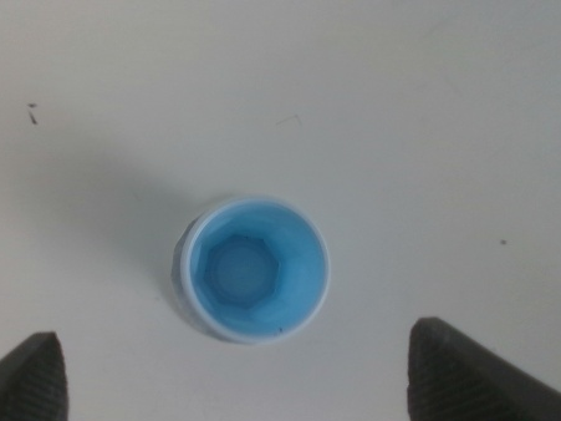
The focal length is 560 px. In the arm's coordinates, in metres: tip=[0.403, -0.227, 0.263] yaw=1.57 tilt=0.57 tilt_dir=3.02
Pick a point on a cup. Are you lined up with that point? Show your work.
Cup: at (254, 264)
Going straight down, the gripper lands at: (211, 342)
Offset right in the picture ~ 0.028 m
Offset up in the picture ~ 0.046 m
Picture right, in the arm's axes = (cos(yaw), sin(yaw)) = (cos(1.57), sin(1.57)) = (0.001, 1.000)
Picture up, in the arm's axes = (-sin(yaw), cos(yaw)) = (-1.000, 0.001)
Move = offset right * picture right + offset up * picture up = 0.028 * (0.001, 1.000) + 0.046 * (-1.000, 0.001) = (-0.046, 0.028) m
Goal = tip + move = (0.403, -0.227) + (-0.046, 0.028) = (0.357, -0.199) m
Length of the move = sqrt((-0.046)**2 + 0.028**2) = 0.054 m
Lined up (within 0.02 m)? 0.054 >= 0.02, so no
